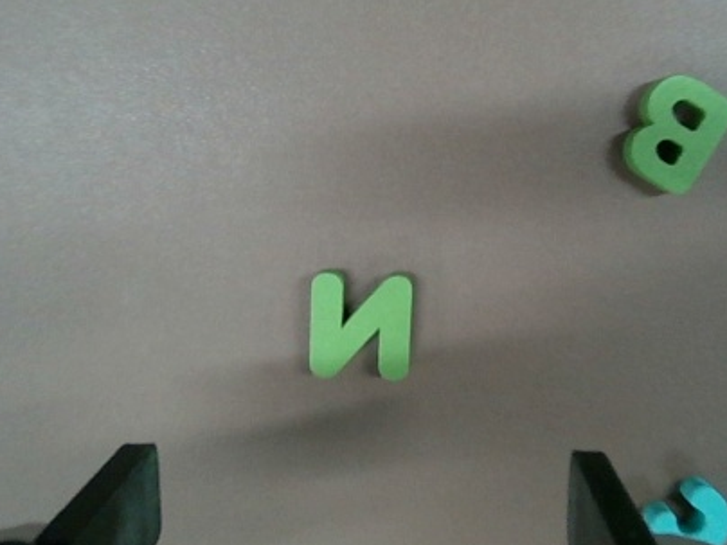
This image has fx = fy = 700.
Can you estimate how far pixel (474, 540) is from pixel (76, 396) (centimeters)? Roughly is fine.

13 centimeters.

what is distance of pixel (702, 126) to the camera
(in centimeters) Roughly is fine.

19 centimeters.

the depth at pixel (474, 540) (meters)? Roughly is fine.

0.23 meters.

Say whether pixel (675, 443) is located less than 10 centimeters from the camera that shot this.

No.

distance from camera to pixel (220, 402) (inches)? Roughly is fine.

9 inches.

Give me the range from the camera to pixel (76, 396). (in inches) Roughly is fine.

9 inches.

